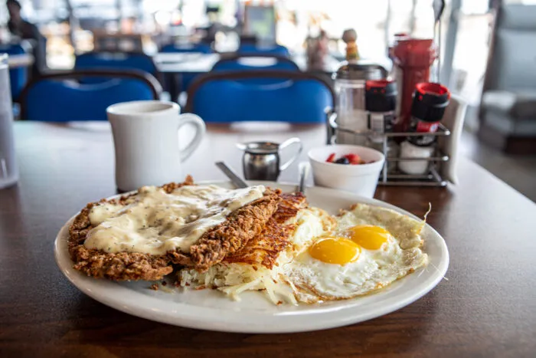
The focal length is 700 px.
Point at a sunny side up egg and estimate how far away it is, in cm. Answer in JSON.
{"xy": [357, 256], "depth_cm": 62.0}
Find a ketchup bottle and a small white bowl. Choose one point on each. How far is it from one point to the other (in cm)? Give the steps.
Ketchup bottle: pixel (410, 73), depth ≈ 84.0 cm
Small white bowl: pixel (348, 172), depth ≈ 74.0 cm
Gap across the image ≈ 14.6 cm
Depth gap = 84.0 - 74.0 = 10.0 cm
Distance = √(gap across the image² + depth gap²) = √(14.6² + 10.0²) = 17.7 cm
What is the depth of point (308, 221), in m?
0.655
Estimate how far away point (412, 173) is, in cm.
83.0
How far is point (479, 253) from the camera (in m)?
0.664
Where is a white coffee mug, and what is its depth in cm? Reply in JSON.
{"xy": [150, 142], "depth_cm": 76.1}
